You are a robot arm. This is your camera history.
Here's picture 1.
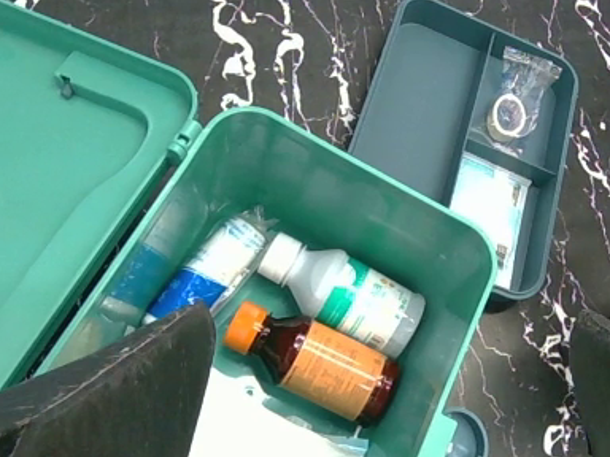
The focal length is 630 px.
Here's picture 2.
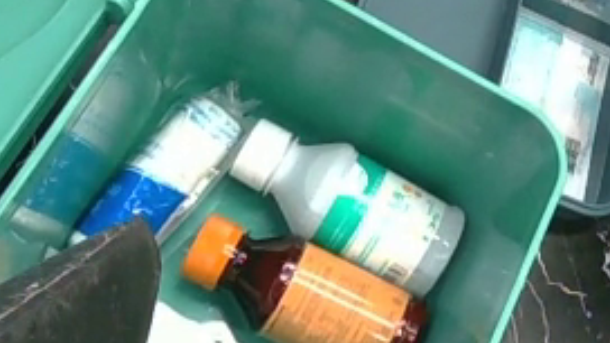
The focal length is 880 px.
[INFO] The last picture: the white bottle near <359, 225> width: 4.2 cm
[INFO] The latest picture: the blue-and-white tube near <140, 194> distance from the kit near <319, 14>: 10.7 cm
